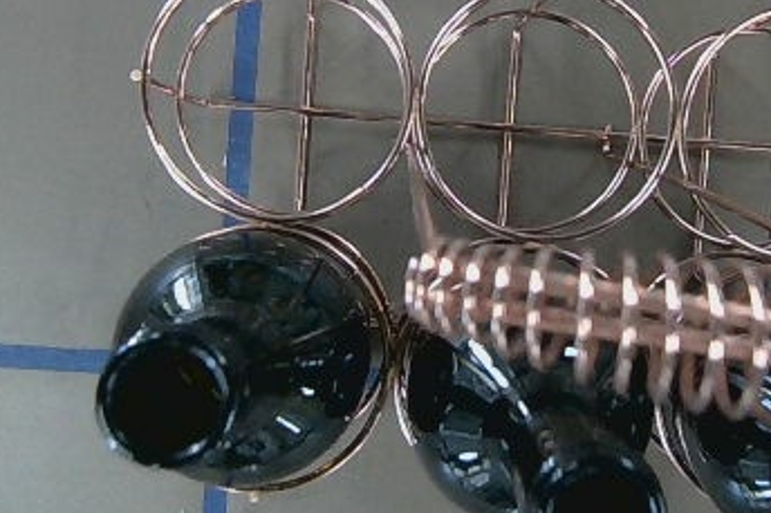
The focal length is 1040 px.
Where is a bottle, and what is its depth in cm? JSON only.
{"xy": [196, 368], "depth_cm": 19.1}
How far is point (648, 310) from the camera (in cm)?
13.1
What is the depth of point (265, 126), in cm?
43.8
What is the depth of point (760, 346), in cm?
13.2
